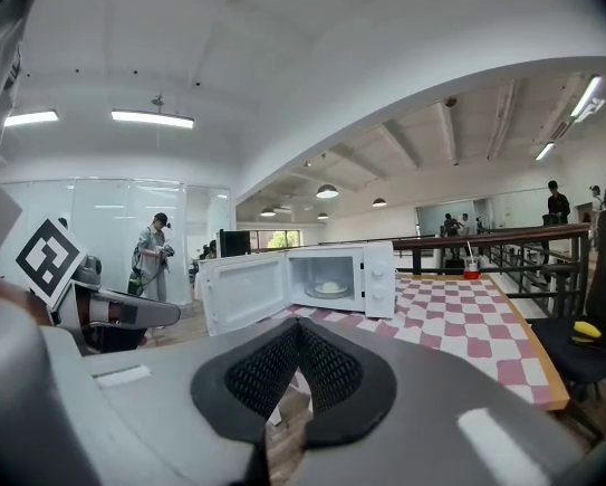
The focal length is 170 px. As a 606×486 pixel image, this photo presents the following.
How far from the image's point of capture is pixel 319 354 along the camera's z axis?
0.284 feet

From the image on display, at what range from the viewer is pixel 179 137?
8.382ft

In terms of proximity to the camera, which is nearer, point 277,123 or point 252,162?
point 277,123

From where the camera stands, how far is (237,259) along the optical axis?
1.793 ft

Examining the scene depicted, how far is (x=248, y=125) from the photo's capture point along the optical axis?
2.964m

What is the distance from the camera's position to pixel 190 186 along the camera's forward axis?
2.863 metres

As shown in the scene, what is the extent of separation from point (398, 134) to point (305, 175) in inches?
111.49

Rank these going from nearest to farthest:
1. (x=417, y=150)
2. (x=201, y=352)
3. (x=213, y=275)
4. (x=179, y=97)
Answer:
(x=201, y=352) < (x=213, y=275) < (x=179, y=97) < (x=417, y=150)

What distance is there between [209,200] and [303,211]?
346.3 centimetres

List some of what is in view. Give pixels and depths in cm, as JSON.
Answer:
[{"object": "dish", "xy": [329, 287], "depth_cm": 73.7}]

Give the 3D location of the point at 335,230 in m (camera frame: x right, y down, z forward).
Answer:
(1.205, -0.449, 6.196)

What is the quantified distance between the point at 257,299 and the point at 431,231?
230.06 inches

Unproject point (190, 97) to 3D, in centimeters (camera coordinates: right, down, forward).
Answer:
(-191.8, -243.7, 194.2)

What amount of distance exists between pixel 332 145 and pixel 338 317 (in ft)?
6.128

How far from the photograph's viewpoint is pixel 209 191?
316.4cm

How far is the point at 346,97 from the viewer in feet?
4.593

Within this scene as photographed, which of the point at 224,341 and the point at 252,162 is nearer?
the point at 224,341

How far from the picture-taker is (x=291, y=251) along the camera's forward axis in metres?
0.739
